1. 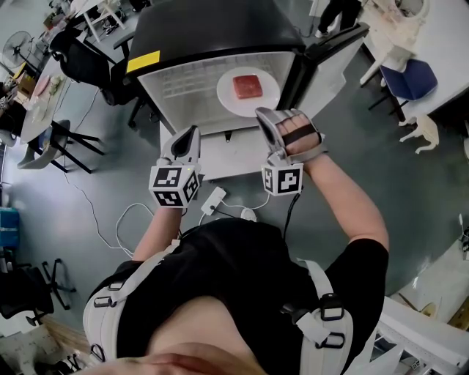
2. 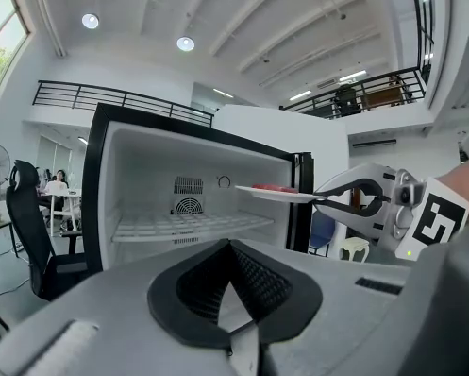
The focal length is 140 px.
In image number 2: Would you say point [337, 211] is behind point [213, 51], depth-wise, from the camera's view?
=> no
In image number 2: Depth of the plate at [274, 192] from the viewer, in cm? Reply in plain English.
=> 19.7 centimetres, roughly.
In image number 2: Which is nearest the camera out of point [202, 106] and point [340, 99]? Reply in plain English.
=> Point [340, 99].
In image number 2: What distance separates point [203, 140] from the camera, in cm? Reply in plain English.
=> Its depth is about 20.4 centimetres.
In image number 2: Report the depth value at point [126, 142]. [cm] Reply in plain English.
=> Close to 17.0 centimetres.
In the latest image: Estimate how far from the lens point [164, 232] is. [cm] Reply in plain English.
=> 23.7 centimetres.
